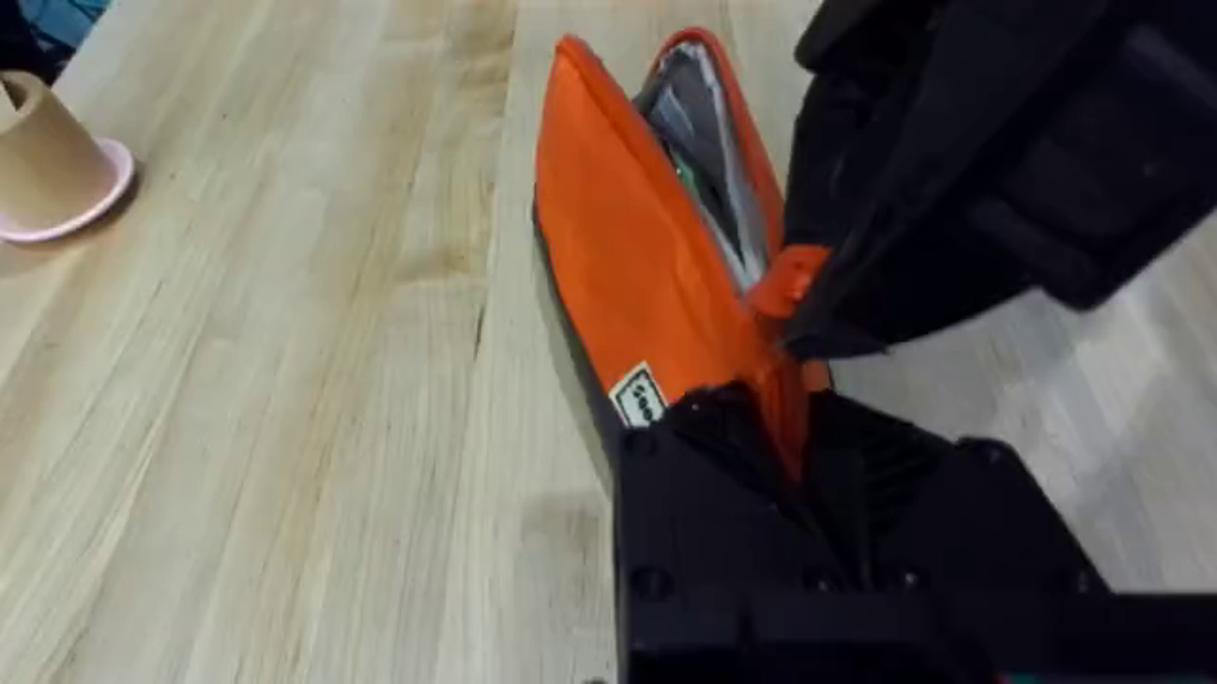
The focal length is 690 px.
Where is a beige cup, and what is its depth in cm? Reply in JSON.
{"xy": [57, 170], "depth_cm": 35.9}
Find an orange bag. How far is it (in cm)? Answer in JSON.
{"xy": [677, 335], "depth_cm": 20.3}
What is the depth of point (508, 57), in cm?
43.1
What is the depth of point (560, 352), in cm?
30.6
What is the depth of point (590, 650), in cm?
23.7
